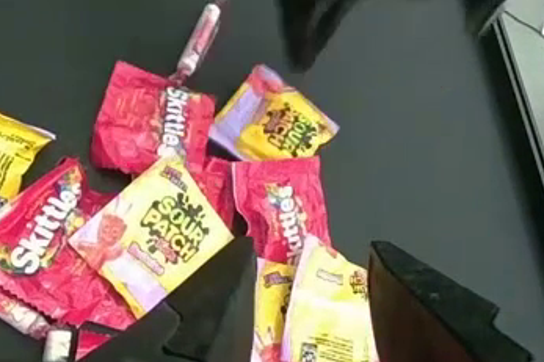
Compute the up-down displacement of the shiny yellow packet seen at (330, 326) from the gripper's pointing axis in the tool frame.
Down: 14.8 cm
how far ahead of the gripper tips is the shiny yellow packet seen at (330, 326) along its axis
16.6 cm
what sideways move puts the gripper in line with the shiny yellow packet seen at (330, 326)?
Right: 2.6 cm
